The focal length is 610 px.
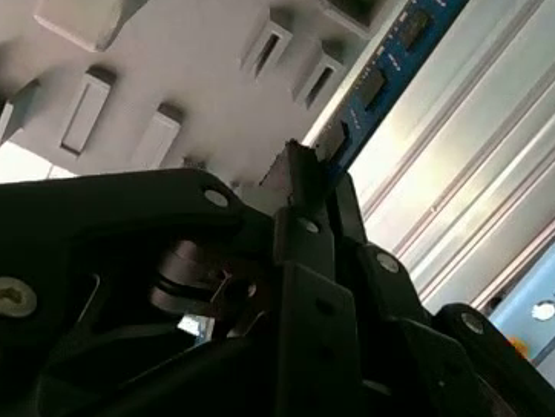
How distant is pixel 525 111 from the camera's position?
38.9 centimetres

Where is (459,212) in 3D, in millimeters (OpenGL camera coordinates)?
(126, -3, -424)

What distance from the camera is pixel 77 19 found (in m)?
0.221

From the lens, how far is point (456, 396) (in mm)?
89

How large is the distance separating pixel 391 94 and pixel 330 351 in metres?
0.080

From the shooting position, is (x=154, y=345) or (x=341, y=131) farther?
(x=341, y=131)

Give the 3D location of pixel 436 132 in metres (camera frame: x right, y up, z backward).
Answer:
(0.102, 0.049, -0.396)

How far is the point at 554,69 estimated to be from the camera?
376mm

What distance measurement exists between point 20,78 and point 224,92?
0.125 m

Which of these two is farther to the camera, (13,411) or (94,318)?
(94,318)

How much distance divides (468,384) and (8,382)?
0.066 meters

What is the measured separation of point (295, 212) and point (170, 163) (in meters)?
0.284

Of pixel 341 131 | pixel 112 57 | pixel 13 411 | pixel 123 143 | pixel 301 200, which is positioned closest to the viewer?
pixel 13 411

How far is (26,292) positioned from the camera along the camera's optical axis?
76 mm

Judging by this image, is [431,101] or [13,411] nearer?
[13,411]

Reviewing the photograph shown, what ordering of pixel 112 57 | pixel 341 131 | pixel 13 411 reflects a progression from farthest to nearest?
1. pixel 112 57
2. pixel 341 131
3. pixel 13 411

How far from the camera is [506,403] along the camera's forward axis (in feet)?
0.356

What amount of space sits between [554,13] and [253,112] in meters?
0.186

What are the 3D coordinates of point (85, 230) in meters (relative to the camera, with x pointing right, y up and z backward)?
(-0.029, -0.003, -0.091)

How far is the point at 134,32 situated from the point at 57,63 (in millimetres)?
52

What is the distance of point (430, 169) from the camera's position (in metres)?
0.409

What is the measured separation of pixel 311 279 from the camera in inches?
4.00

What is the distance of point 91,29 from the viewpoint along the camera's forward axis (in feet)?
0.732
